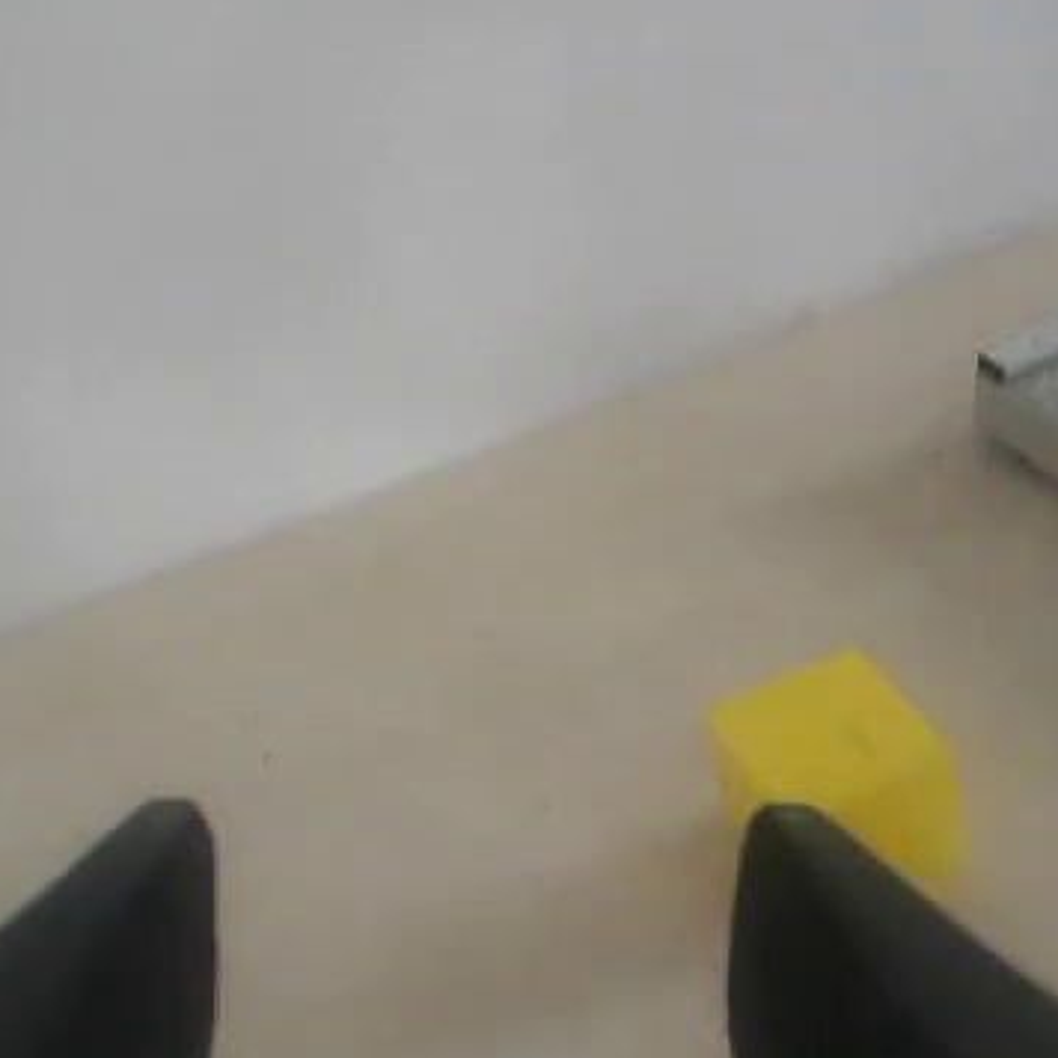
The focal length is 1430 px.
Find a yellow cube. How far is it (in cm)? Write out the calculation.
Location: (830, 741)
Edges: (715, 710), (959, 796)
Apparent span = √((959 − 715)² + (796 − 710)²) = 259 px
Physical span ≈ 8.6 cm
Depth = focal length × physical span ÷ apparent span = 1430 × 8.6 ÷ 259 = 47.5 cm
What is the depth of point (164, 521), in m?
0.737
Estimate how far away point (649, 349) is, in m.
0.779
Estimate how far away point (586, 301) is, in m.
0.748
